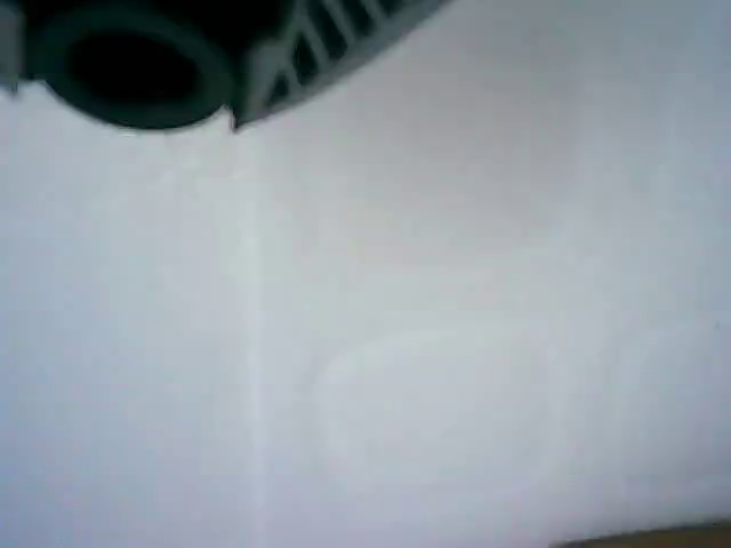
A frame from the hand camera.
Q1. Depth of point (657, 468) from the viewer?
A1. 23.2 cm.

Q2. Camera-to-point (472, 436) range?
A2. 23.3 cm.

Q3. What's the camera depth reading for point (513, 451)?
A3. 23.5 cm.

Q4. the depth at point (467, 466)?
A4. 23.4 cm.

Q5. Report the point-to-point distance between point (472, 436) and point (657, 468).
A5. 8.4 cm.

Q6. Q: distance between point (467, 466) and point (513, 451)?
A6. 2.2 cm.

